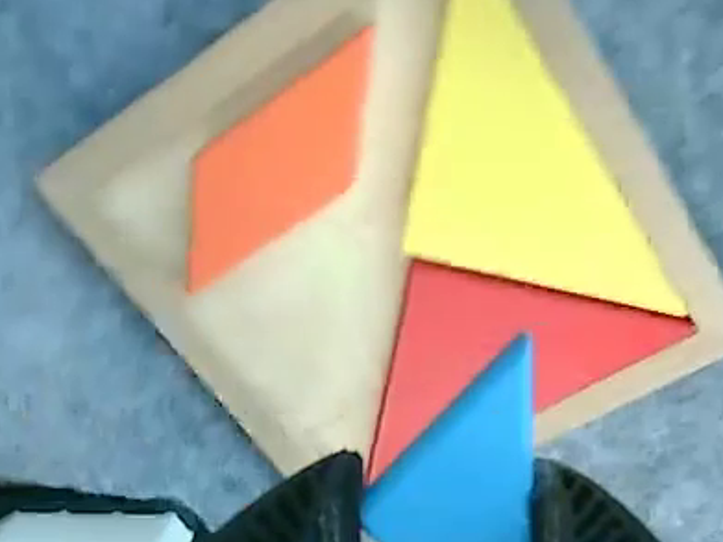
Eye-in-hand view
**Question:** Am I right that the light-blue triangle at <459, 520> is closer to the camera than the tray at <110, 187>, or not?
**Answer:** yes

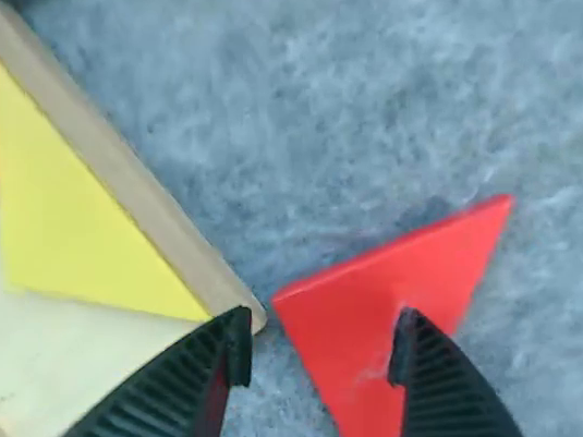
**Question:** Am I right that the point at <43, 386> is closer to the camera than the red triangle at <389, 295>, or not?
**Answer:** no

